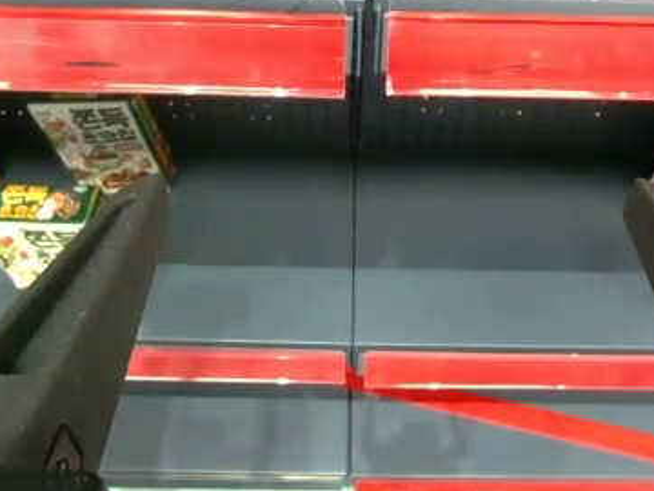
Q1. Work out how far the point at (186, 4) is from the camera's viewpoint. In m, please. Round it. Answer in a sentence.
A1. The camera sees the point at (186, 4) at a depth of 0.26 m.

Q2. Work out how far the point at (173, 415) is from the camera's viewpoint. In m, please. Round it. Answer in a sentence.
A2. The camera sees the point at (173, 415) at a depth of 0.96 m.

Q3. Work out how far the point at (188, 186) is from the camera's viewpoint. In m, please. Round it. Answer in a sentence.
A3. The camera sees the point at (188, 186) at a depth of 0.71 m.

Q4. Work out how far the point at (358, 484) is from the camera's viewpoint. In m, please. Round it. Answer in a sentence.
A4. The camera sees the point at (358, 484) at a depth of 0.90 m.

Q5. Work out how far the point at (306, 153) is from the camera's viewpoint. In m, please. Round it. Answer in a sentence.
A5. The camera sees the point at (306, 153) at a depth of 0.74 m.

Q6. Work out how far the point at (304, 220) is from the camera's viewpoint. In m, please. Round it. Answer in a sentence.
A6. The camera sees the point at (304, 220) at a depth of 0.68 m.

